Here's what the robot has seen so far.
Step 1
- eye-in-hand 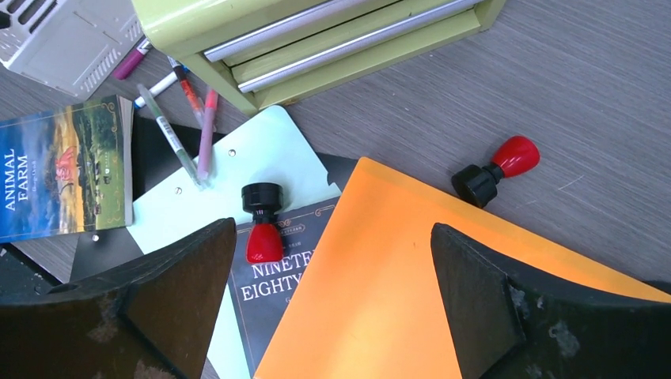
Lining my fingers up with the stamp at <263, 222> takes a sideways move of 0.069 m to the left.
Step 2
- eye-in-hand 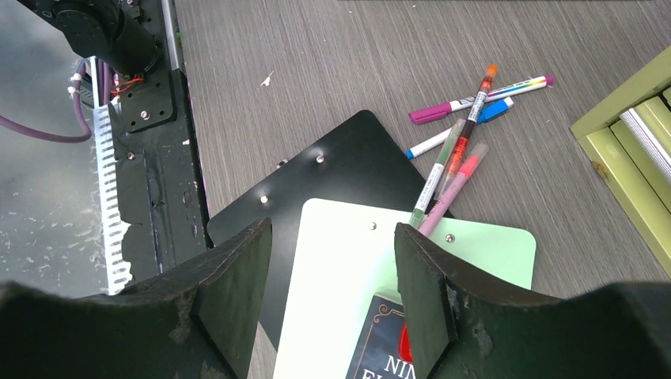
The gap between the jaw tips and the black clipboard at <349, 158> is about 0.212 m.
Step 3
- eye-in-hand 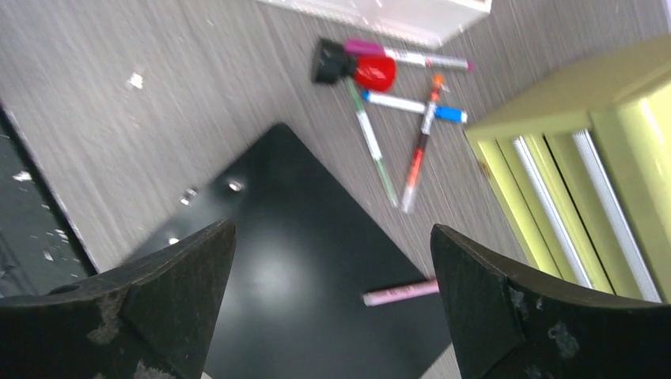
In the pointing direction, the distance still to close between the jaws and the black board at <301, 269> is 0.074 m.
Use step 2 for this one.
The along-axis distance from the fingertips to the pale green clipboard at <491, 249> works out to 0.073 m.
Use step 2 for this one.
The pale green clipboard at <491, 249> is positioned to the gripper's right.
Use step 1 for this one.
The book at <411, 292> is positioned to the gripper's right.
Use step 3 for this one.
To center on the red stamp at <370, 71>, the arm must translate right.
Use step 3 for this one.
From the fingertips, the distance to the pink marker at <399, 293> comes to 0.241 m.
